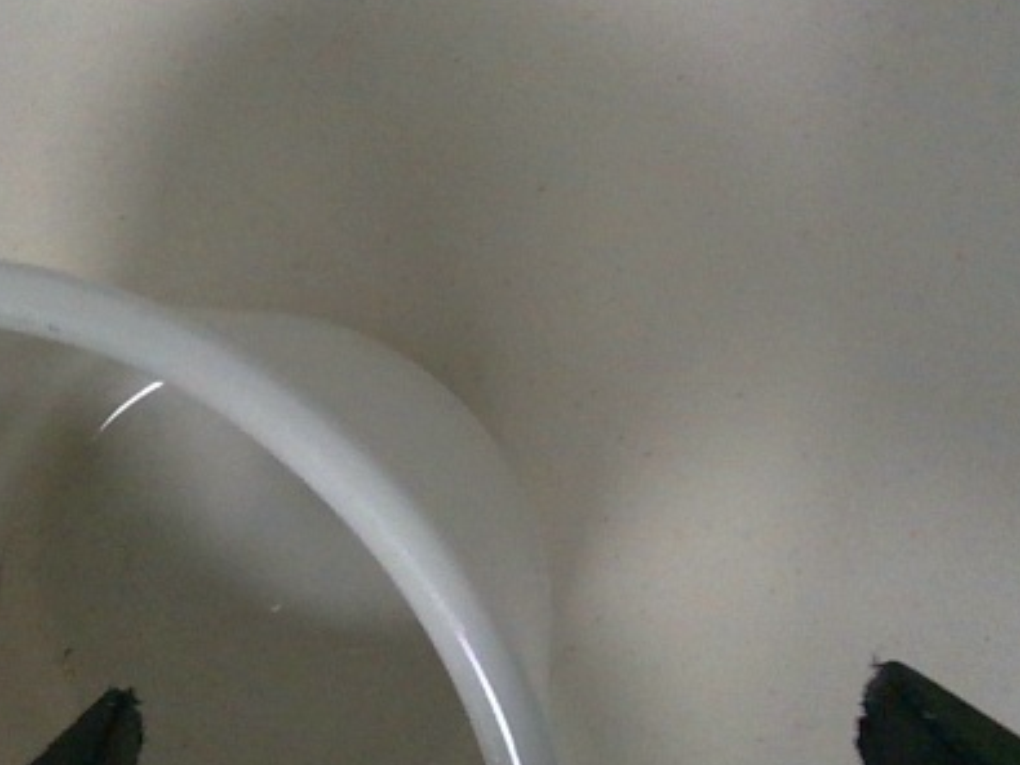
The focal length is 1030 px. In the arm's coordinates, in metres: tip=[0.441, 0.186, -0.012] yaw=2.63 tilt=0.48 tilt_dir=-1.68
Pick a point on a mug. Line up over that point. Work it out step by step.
Mug: pixel (398, 482)
Spot straight below the gripper: (500, 580)
Offset right in the picture ≈ -0.002 m
Offset up in the picture ≈ 0.023 m
Picture right, in the arm's axes = (cos(yaw), sin(yaw)) = (cos(2.63), sin(2.63)) = (-0.872, 0.490)
Picture up, in the arm's axes = (-sin(yaw), cos(yaw)) = (-0.490, -0.872)
Move = offset right × picture right + offset up × picture up = -0.002 × (-0.872, 0.490) + 0.023 × (-0.490, -0.872) = (-0.010, -0.021) m
New position = tip + move = (0.441, 0.186) + (-0.010, -0.021) = (0.431, 0.165) m
Length of the move = √((-0.010)² + (-0.021)²) = 0.023 m
Lined up already (within 0.02 m)? 0.023 ≥ 0.02, so no
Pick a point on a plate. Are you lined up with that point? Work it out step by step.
Plate: pixel (295, 585)
Spot straight below the gripper: (500, 580)
Offset right in the picture ≈ -0.031 m
Offset up in the picture ≈ -0.002 m
Picture right, in the arm's axes = (cos(yaw), sin(yaw)) = (cos(2.63), sin(2.63)) = (-0.872, 0.490)
Picture up, in the arm's axes = (-sin(yaw), cos(yaw)) = (-0.490, -0.872)
Move = offset right × picture right + offset up × picture up = -0.031 × (-0.872, 0.490) + (-0.002) × (-0.490, -0.872) = (0.028, -0.013) m
New position = tip + move = (0.441, 0.186) + (0.028, -0.013) = (0.469, 0.173) m
Length of the move = √(0.028² + (-0.013)²) = 0.031 m
Lined up (within 0.02 m)? 0.031 ≥ 0.02, so no
